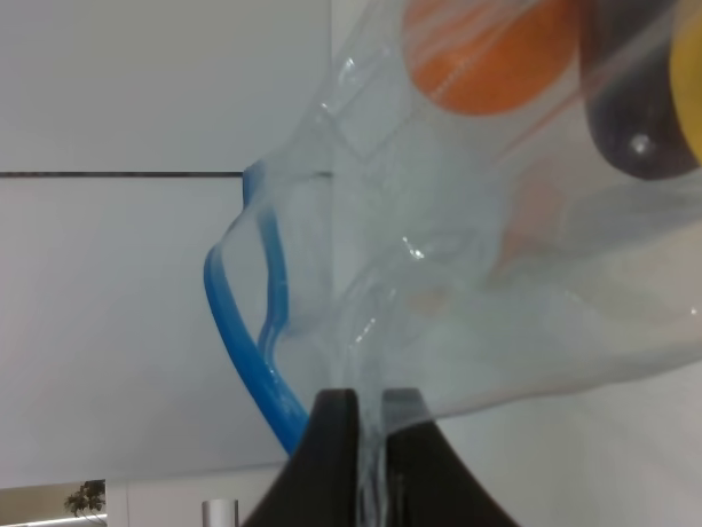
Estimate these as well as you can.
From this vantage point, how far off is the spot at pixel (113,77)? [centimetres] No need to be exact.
53 centimetres
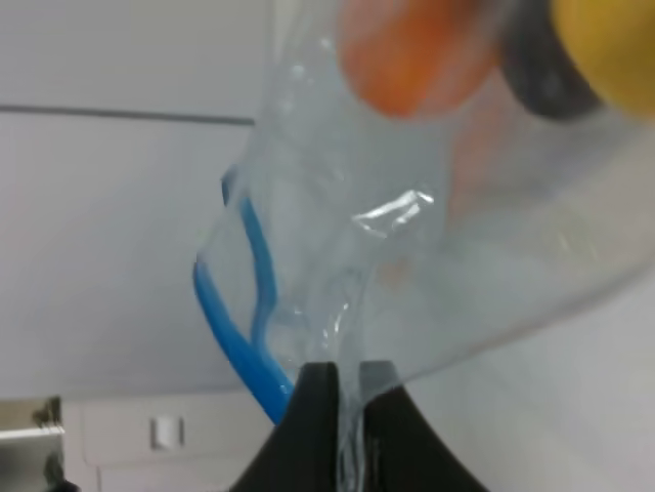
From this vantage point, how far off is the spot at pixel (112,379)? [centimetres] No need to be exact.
52 centimetres
